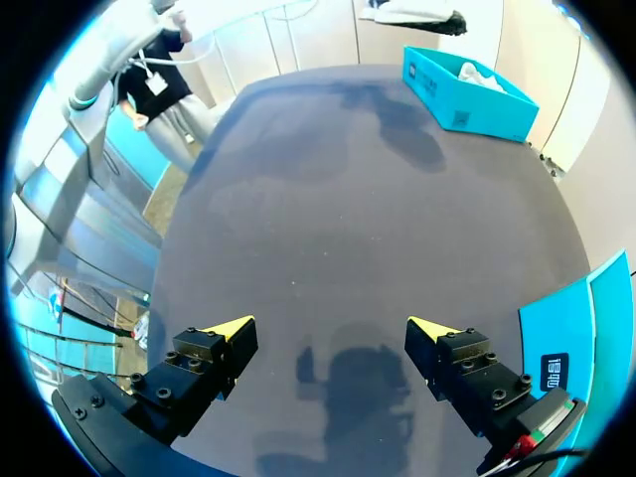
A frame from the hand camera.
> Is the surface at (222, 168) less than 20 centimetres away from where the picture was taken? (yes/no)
no
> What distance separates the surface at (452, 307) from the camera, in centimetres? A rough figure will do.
approximately 23 centimetres
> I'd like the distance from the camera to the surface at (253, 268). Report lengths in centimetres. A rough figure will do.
approximately 29 centimetres
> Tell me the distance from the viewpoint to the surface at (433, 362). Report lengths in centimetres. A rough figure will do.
approximately 7 centimetres
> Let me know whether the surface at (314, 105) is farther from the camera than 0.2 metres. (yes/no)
yes
